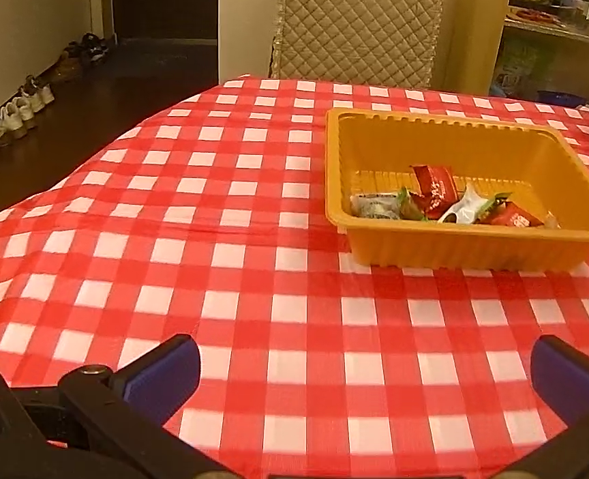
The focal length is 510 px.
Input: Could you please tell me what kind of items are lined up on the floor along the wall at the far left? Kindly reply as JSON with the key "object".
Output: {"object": "shoes"}
Input: which of the spot at 367,423 and the spot at 223,346 does the camera see from farther away
Tell me briefly.
Output: Looks like the spot at 223,346.
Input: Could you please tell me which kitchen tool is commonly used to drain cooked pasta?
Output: A colander
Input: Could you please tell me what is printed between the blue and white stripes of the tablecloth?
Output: It's red and white checks, not blue stripes.
Input: How far into the scene is the spot at 316,456, counting from the camera, in mm? Answer in a sentence.
Output: It's 307 mm away.
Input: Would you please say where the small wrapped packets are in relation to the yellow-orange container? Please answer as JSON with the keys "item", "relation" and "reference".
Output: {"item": "small wrapped packets", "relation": "in", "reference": "yellow-orange container"}
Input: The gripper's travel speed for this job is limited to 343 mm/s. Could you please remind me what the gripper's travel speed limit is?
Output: 343 mm/s
Input: How far is the rectangular orange plastic tray near 585,183 from me, looking through this camera, in mm? Answer in a sentence.
Output: The depth is 455 mm.
